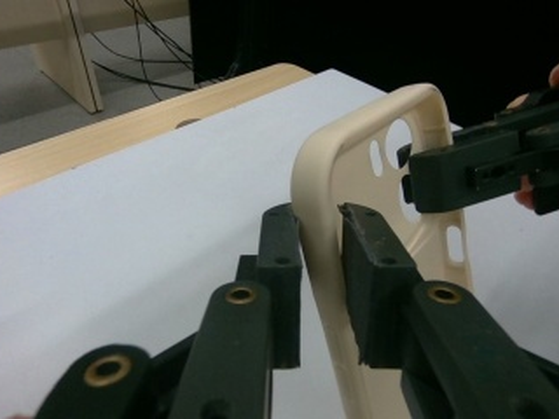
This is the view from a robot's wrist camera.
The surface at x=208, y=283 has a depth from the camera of 28.5 centimetres.
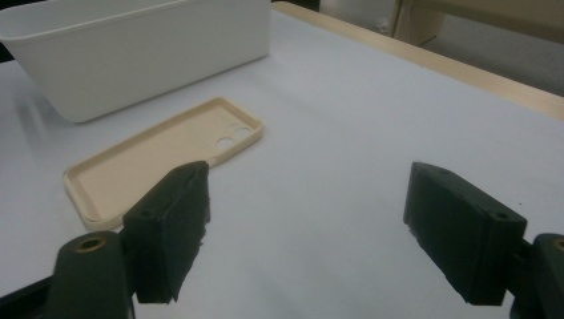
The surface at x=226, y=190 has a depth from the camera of 23.9 centimetres.
